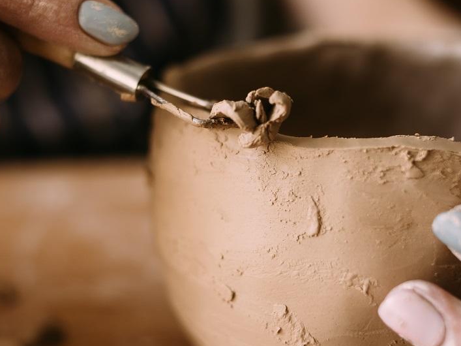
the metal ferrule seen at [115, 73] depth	22.4 cm.
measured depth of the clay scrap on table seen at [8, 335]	26.4 cm.
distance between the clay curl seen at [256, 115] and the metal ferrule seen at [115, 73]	3.9 cm.
